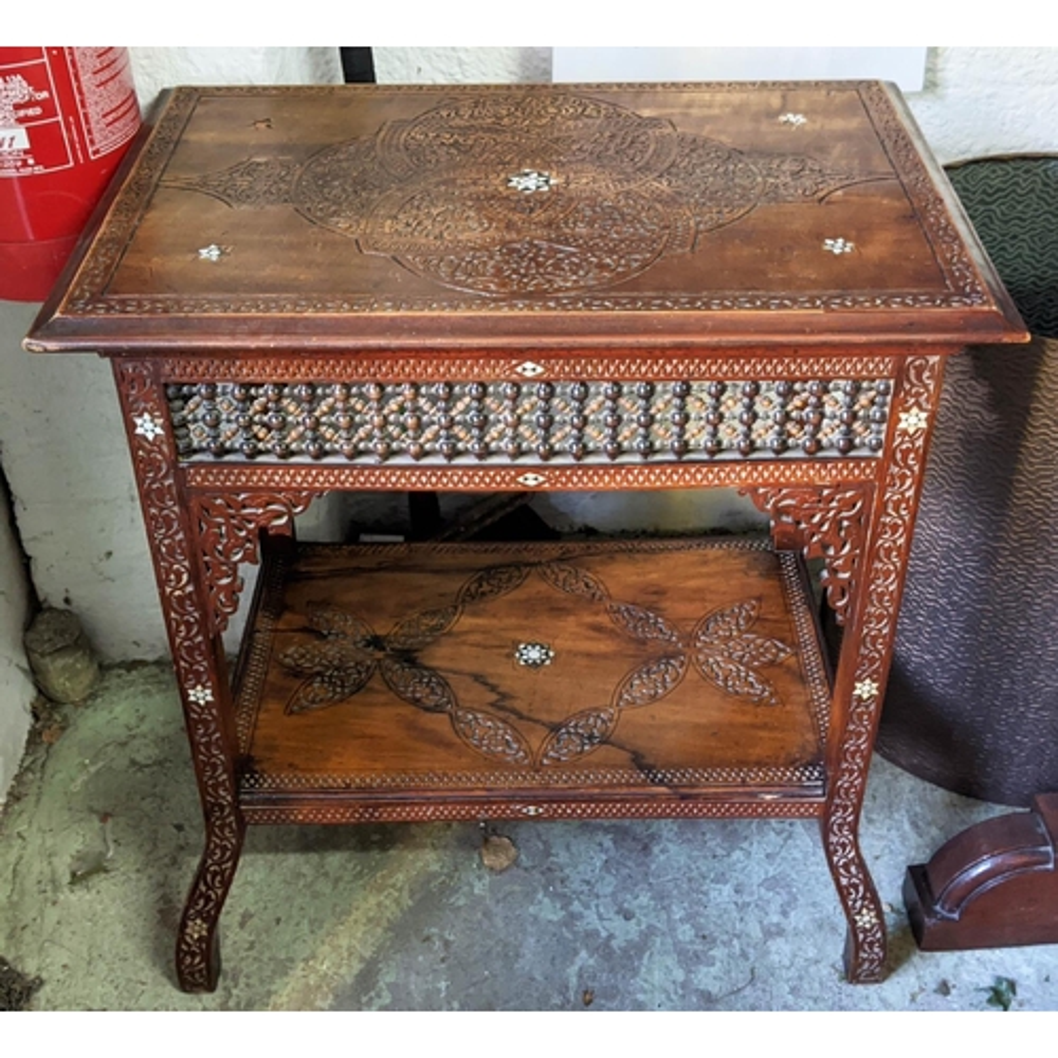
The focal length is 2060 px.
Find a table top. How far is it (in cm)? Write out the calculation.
Location: (527, 227)
Opposite edges: (87, 235), (959, 219)
Span in pixels = √((959 − 87)² + (235 − 219)²) = 872 px
True span ≈ 63.7 cm
Depth = focal length × true span ÷ span in pixels = 2060 × 63.7 ÷ 872 = 150.5 cm
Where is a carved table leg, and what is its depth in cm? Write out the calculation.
Location: (187, 667)
Opposite edges: (149, 367), (212, 984)
Span in pixels = √((212 − 149)² + (984 − 367)²) = 620 px
True span ≈ 48.4 cm
Depth = focal length × true span ÷ span in pixels = 2060 × 48.4 ÷ 620 = 160.8 cm
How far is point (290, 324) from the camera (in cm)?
140.2
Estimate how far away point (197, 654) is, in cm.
160.4
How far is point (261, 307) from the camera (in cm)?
141.6
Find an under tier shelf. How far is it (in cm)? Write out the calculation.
Location: (532, 682)
Opposite edges: (235, 690), (828, 682)
Span in pixels = √((828 − 235)² + (690 − 682)²) = 593 px
True span ≈ 53.3 cm
Depth = focal length × true span ÷ span in pixels = 2060 × 53.3 ÷ 593 = 185.2 cm
